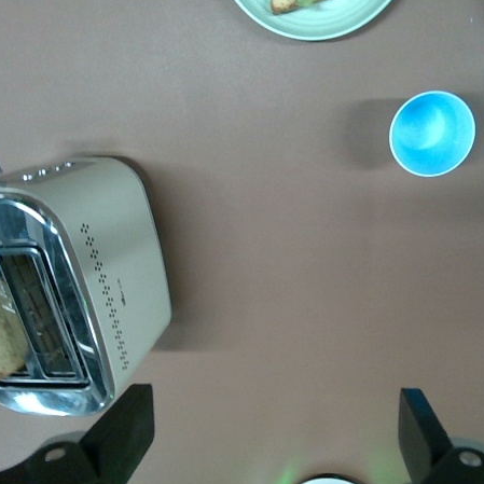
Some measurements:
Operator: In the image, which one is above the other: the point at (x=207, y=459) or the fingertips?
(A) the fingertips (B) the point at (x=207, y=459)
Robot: (A)
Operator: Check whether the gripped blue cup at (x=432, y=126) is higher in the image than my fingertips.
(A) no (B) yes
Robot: (B)
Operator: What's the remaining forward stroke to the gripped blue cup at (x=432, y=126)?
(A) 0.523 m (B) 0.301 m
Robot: (B)
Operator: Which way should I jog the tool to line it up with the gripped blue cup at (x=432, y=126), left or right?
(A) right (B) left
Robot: (A)
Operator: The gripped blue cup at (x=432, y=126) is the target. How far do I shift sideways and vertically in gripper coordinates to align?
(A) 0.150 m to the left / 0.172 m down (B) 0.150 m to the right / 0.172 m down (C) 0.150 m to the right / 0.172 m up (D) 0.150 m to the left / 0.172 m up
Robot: (C)
